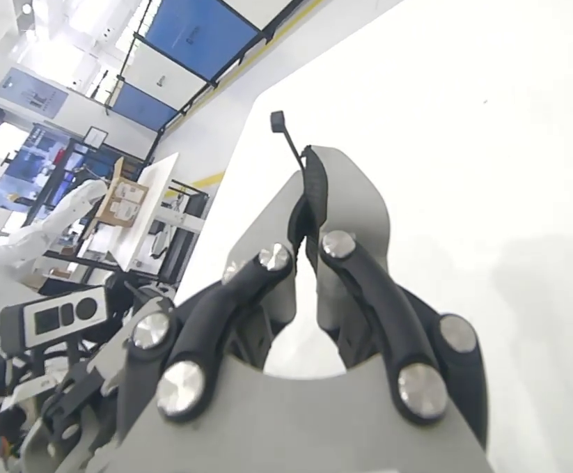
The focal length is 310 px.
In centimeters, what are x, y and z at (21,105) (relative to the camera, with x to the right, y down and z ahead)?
(-324.7, -168.0, 410.2)

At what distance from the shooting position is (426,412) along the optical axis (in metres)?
0.058

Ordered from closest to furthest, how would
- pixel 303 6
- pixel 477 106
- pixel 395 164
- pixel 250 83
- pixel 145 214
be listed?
pixel 477 106 < pixel 395 164 < pixel 145 214 < pixel 303 6 < pixel 250 83

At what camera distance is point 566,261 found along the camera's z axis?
0.175m

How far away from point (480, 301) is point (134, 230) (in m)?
1.822

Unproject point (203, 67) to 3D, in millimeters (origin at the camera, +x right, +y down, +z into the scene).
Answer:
(-946, -1935, 3374)

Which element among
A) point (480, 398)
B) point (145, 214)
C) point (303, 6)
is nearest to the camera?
point (480, 398)

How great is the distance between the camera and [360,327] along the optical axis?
0.085 metres

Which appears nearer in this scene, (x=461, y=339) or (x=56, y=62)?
(x=461, y=339)

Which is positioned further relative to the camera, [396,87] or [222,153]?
[222,153]

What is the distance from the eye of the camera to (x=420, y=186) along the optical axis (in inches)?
10.86

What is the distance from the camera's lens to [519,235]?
0.652 feet

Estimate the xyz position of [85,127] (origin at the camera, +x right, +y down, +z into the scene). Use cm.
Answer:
(-274.3, -157.1, 451.7)

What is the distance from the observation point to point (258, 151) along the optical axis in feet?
1.955

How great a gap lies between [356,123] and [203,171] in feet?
9.658

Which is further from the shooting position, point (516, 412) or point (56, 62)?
point (56, 62)

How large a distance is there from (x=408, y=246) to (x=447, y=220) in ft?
0.140

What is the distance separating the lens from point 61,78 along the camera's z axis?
4449mm

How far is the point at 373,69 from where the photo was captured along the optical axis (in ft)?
1.259

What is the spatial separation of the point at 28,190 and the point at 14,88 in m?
1.282

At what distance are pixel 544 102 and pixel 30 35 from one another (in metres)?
5.973

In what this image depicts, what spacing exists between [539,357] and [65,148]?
5.402 meters

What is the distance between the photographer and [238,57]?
315.3 cm
